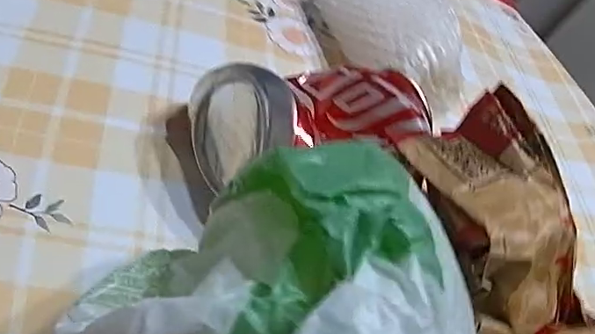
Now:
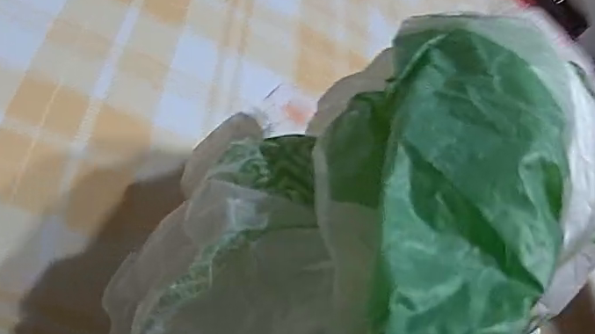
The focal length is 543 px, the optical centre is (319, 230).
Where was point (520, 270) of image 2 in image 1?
moved
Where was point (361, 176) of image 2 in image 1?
moved
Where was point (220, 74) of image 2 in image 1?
out of view
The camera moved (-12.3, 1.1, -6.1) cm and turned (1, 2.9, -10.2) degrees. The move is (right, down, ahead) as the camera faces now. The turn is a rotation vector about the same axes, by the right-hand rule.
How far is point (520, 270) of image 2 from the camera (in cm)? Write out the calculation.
Same point in image 1: it moved, so can't triangulate
Depth ≈ 6.3 cm
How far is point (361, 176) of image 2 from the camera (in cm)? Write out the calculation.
Same point in image 1: it moved, so can't triangulate
Depth ≈ 7.1 cm
